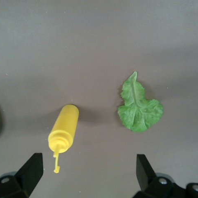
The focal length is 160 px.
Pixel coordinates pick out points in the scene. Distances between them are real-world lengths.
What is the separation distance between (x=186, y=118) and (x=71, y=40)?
1.238 feet

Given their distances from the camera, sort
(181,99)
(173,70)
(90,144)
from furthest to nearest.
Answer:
1. (90,144)
2. (181,99)
3. (173,70)

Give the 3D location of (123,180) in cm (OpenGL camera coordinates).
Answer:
(8.2, -27.9, -53.7)

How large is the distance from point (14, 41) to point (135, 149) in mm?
438

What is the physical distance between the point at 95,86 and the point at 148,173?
31.5 cm

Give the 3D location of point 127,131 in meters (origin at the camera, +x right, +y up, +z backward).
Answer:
(0.084, -0.096, -0.466)

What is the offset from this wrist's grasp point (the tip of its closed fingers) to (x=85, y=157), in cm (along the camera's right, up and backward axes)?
(-3.4, -12.1, -33.4)

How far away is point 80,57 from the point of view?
1.267ft

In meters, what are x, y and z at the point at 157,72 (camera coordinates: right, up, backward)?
(0.147, 0.068, -0.401)

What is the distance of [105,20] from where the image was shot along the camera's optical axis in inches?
14.04

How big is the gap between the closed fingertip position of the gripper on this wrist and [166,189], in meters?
0.085

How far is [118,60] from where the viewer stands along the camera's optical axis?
15.33 inches

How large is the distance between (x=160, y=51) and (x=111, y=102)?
6.96 inches

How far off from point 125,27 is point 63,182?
511 mm

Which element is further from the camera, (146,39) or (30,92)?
(30,92)

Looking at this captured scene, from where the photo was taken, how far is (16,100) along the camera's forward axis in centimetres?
42.5

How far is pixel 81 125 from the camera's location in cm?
45.5

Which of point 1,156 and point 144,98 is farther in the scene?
point 1,156

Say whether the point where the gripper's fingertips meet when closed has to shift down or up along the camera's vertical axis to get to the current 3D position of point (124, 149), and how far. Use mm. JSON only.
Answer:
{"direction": "down", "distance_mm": 95}

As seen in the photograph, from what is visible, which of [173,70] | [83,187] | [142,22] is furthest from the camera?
[83,187]

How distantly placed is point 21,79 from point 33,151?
0.225 meters

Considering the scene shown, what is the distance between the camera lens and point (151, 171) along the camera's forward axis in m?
0.116

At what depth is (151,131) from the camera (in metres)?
0.467

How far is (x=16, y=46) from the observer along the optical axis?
1.231 ft

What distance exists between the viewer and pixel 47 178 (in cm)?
52.9

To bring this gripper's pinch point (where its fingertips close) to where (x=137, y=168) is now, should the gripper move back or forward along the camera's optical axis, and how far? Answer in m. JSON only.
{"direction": "back", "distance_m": 0.022}

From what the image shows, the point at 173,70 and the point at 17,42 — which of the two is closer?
the point at 17,42
